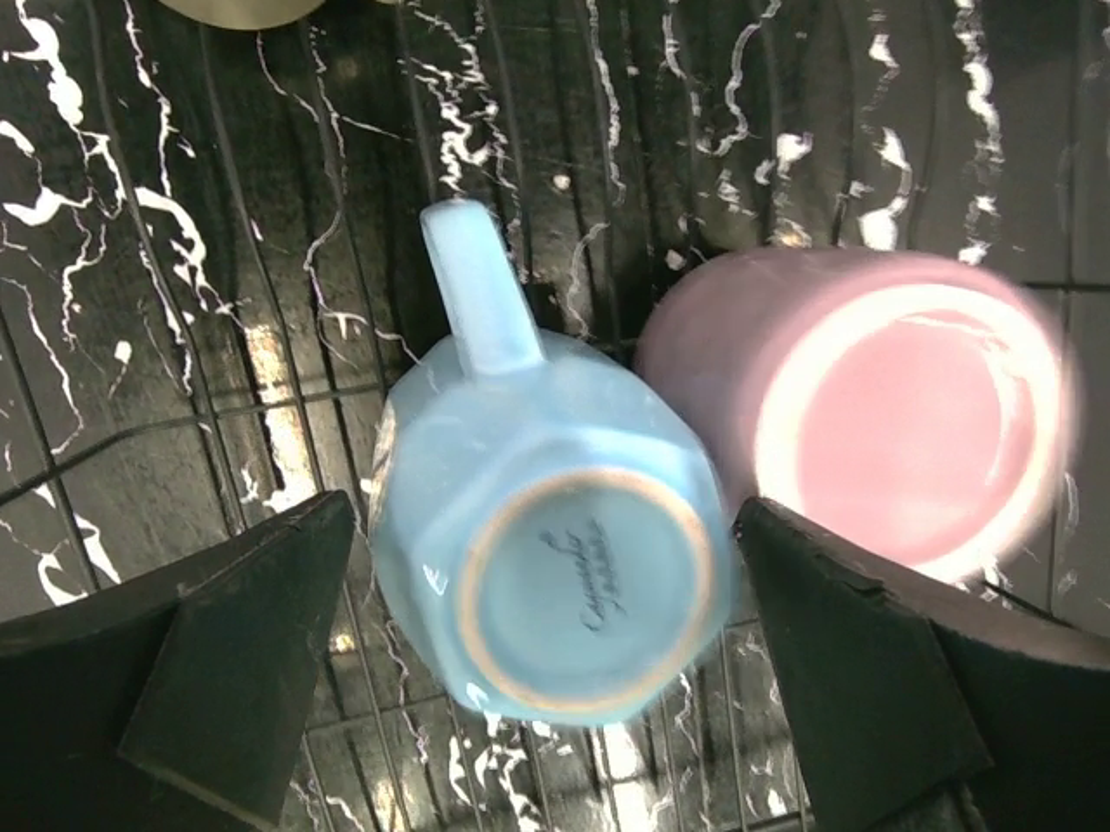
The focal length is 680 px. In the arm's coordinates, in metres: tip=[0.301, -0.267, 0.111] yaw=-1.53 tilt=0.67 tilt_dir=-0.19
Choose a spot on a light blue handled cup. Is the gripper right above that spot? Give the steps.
Light blue handled cup: at (552, 541)
Where the gripper would land: (548, 510)
Offset right in the picture: about -0.005 m
Offset up in the picture: about 0.005 m (as if seen from straight overhead; perspective puts the point's pixel below the landing spot)
Picture right, in the arm's axes = (cos(yaw), sin(yaw)) = (cos(-1.53), sin(-1.53)) = (0.041, -0.999)
Picture up, in the arm's axes = (-sin(yaw), cos(yaw)) = (0.999, 0.041)
Move = offset right * picture right + offset up * picture up = -0.005 * (0.041, -0.999) + 0.005 * (0.999, 0.041) = (0.005, 0.005) m
Goal = tip + move = (0.301, -0.267) + (0.005, 0.005) = (0.306, -0.262) m
Distance to move = sqrt(0.005^2 + 0.005^2) = 0.007 m
Lined up (within 0.02 m)? 0.007 < 0.02, so yes
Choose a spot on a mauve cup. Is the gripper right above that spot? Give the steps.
Mauve cup: at (885, 394)
Where the gripper would land: (548, 510)
Offset right in the picture: about 0.073 m
Offset up in the picture: about 0.026 m
Picture right, in the arm's axes = (cos(yaw), sin(yaw)) = (cos(-1.53), sin(-1.53)) = (0.041, -0.999)
Picture up, in the arm's axes = (-sin(yaw), cos(yaw)) = (0.999, 0.041)
Move = offset right * picture right + offset up * picture up = 0.073 * (0.041, -0.999) + 0.026 * (0.999, 0.041) = (0.029, -0.072) m
Goal = tip + move = (0.301, -0.267) + (0.029, -0.072) = (0.330, -0.339) m
Distance to move = sqrt(0.029^2 + (-0.072)^2) = 0.078 m
Lined up (within 0.02 m)? 0.078 >= 0.02, so no
